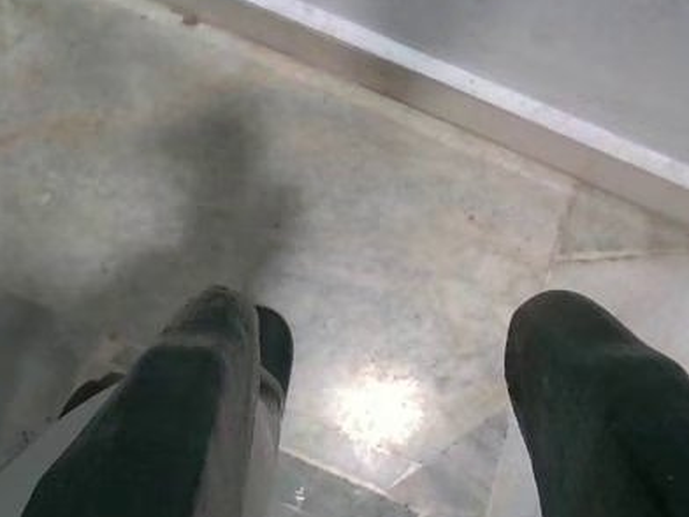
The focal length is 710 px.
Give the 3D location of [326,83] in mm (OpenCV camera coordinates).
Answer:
(-16, -154, 633)

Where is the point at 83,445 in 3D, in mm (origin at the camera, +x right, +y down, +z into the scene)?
(-24, 17, 64)

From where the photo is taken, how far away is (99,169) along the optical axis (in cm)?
62.5

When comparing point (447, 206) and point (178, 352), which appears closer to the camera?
point (178, 352)

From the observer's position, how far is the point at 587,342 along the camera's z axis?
8.1cm

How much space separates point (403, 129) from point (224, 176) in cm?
16.4

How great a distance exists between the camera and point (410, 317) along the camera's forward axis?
24.85 inches

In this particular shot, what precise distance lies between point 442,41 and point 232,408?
471 millimetres

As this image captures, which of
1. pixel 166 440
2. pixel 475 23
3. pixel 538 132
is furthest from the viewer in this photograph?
pixel 538 132

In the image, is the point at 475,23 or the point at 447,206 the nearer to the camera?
the point at 475,23

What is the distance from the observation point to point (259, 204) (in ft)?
2.069

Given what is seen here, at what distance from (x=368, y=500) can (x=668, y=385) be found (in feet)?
1.895

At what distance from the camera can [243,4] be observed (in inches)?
21.46

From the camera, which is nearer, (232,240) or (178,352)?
(178,352)

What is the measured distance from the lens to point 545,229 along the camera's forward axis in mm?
642

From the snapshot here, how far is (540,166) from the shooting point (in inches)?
24.96

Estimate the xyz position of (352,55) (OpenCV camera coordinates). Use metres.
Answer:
(0.006, -0.157, 0.557)

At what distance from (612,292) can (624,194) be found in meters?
0.089

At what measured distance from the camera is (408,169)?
2.084 ft

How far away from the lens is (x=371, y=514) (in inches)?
24.08

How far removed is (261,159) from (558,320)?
1.838 feet

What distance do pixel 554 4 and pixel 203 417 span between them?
0.394 meters

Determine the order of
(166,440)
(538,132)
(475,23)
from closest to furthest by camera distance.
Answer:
(166,440), (475,23), (538,132)
